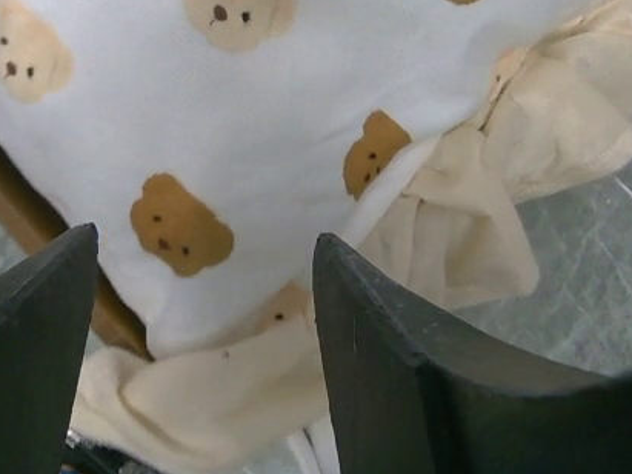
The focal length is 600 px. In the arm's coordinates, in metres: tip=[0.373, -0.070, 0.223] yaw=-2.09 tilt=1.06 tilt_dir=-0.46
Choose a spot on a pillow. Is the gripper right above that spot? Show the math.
Pillow: at (219, 17)
Spot straight below the gripper: (231, 253)
Offset right in the picture ≈ -0.001 m
Offset up in the picture ≈ 0.074 m
Picture right, in the arm's axes = (cos(yaw), sin(yaw)) = (cos(-2.09), sin(-2.09)) = (-0.496, -0.868)
Picture up, in the arm's axes = (-sin(yaw), cos(yaw)) = (0.868, -0.496)
Move = offset right * picture right + offset up * picture up = -0.001 * (-0.496, -0.868) + 0.074 * (0.868, -0.496) = (0.065, -0.036) m
New position = tip + move = (0.373, -0.070) + (0.065, -0.036) = (0.438, -0.106) m
Length of the move = sqrt(0.065^2 + (-0.036)^2) = 0.074 m
Lined up (within 0.02 m)? 0.074 >= 0.02, so no
